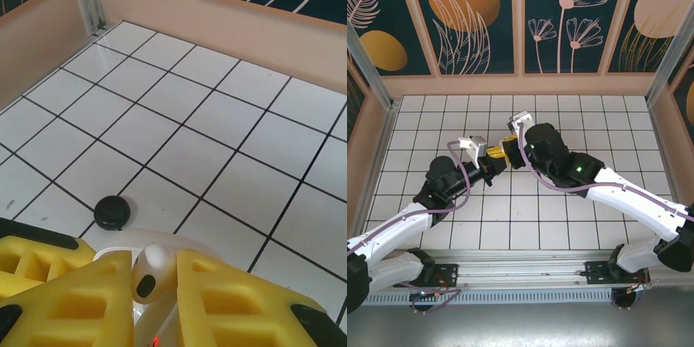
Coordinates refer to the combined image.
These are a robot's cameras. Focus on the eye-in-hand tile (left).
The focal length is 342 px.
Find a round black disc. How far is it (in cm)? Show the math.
Position in the image: (111, 212)
Endpoints: (93, 212), (129, 212)
Size in pixels = 129 - 93 = 36 px
Physical size ≈ 4.8 cm
Depth = focal length × physical size / size in pixels = 342 × 4.8 / 36 = 45.6 cm
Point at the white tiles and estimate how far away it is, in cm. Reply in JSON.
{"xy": [234, 150], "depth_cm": 51.5}
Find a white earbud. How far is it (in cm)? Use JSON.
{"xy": [155, 268], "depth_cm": 8.4}
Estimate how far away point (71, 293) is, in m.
0.07
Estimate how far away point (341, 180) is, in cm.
46.1
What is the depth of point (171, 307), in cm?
9.5
